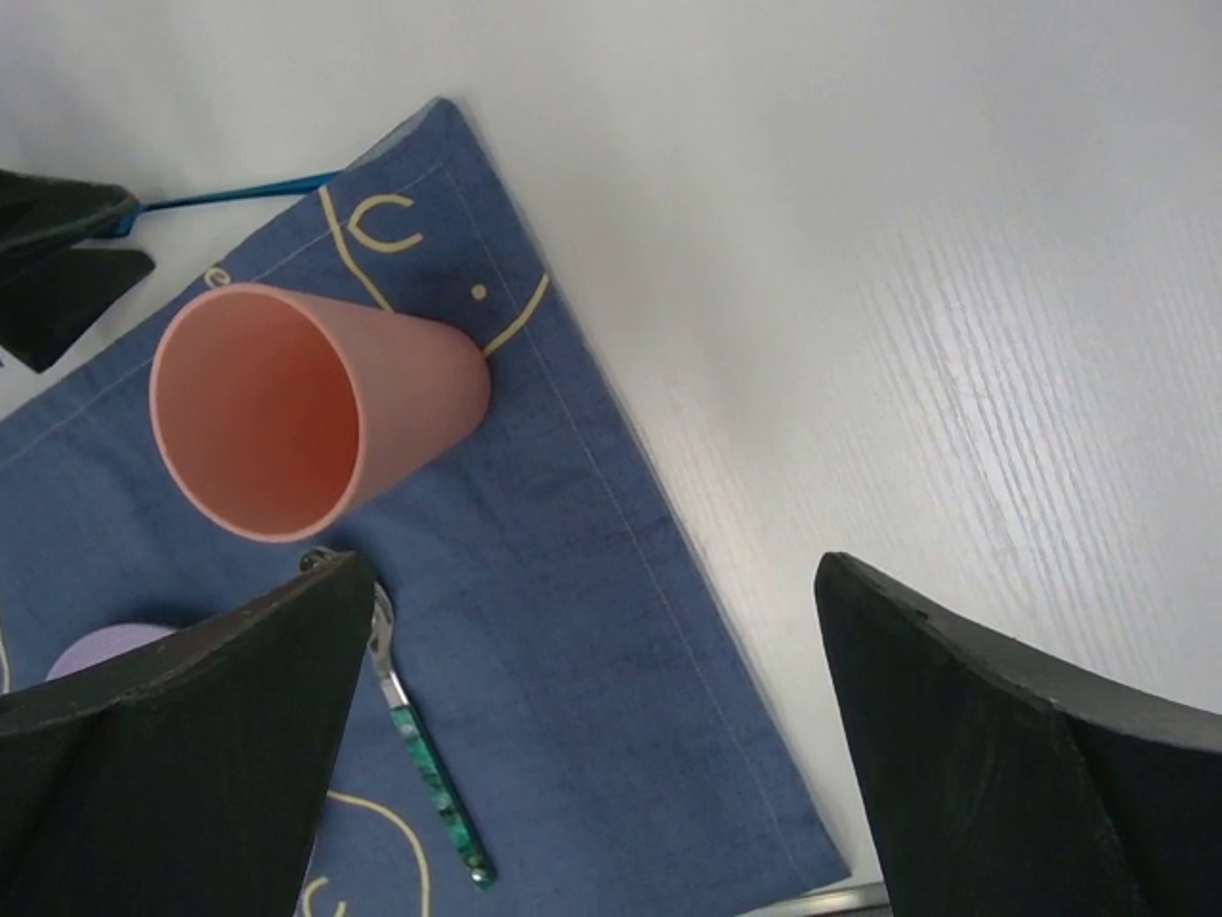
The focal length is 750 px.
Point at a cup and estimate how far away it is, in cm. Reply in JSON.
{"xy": [294, 402], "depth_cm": 31.7}
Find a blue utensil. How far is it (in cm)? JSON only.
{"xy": [298, 186], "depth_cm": 37.3}
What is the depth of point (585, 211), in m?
0.339
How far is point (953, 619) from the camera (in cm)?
10.7
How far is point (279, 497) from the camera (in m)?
0.282
